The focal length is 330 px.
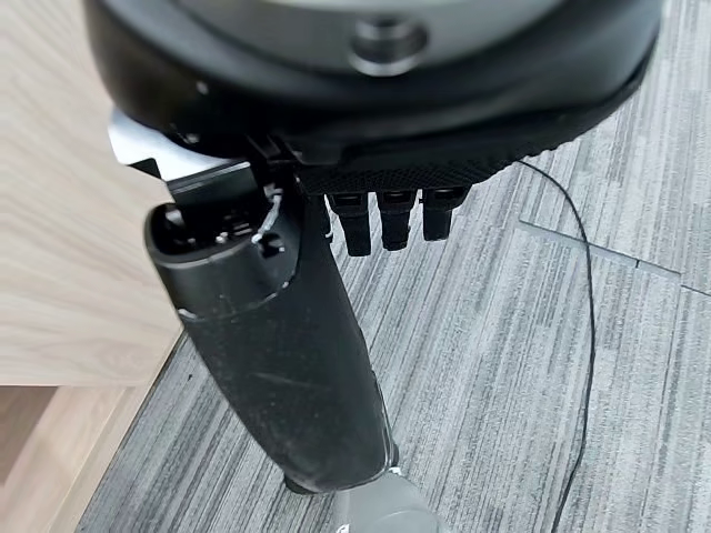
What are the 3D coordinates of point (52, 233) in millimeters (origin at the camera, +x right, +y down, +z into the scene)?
(-295, -43, 327)

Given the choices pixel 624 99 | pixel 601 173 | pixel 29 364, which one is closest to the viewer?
pixel 624 99

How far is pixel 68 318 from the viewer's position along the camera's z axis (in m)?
0.376

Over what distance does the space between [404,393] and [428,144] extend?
1.870 feet

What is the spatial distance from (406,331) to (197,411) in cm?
39.5

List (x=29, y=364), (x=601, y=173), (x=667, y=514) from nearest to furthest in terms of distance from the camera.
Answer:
1. (x=29, y=364)
2. (x=667, y=514)
3. (x=601, y=173)

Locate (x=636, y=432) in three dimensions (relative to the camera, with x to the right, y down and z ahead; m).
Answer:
(0.454, 0.250, 0.534)

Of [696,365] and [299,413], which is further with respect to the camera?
[696,365]

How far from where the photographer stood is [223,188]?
69mm

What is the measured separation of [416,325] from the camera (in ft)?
2.010

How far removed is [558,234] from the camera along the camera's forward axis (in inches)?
25.56

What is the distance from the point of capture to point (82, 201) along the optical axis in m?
0.342

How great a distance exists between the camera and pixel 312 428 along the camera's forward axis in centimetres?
10.1

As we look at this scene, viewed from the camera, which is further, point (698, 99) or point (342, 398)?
point (698, 99)

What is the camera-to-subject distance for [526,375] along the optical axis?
57.1 centimetres

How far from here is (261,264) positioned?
72mm

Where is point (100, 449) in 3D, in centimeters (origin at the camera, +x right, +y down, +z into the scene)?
(-39.6, 26.8, 51.9)

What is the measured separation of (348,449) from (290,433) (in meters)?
0.024

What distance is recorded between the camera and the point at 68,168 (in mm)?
317

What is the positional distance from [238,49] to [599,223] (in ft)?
2.567

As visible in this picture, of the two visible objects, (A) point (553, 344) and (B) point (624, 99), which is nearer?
(B) point (624, 99)

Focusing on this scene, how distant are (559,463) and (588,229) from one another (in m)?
0.426

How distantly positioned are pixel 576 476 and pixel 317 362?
0.632 m
